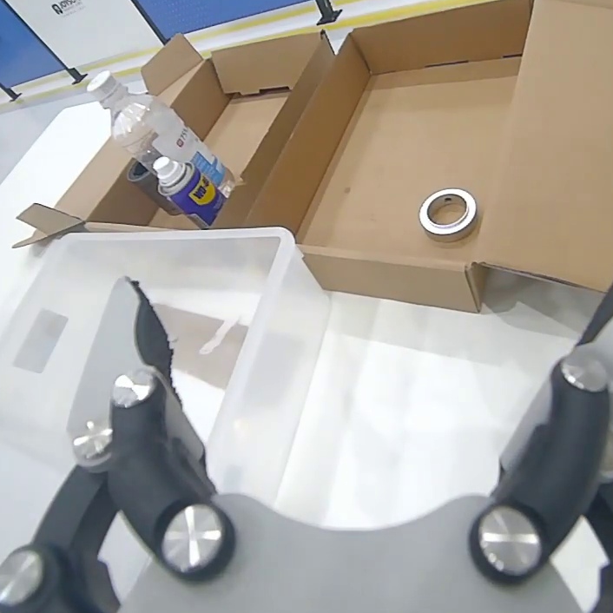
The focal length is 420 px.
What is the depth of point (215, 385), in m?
0.374
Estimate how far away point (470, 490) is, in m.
0.261
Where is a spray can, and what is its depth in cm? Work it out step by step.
Location: (181, 182)
Endpoints: (156, 160), (217, 214)
Apparent span = sqrt((217 - 156)^2 + (214 - 160)^2) = 81 px
True span: about 7.7 cm
Distance from the camera = focal length * true span / apparent span = 420 * 7.7 / 81 = 39.9 cm
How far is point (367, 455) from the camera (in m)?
0.295
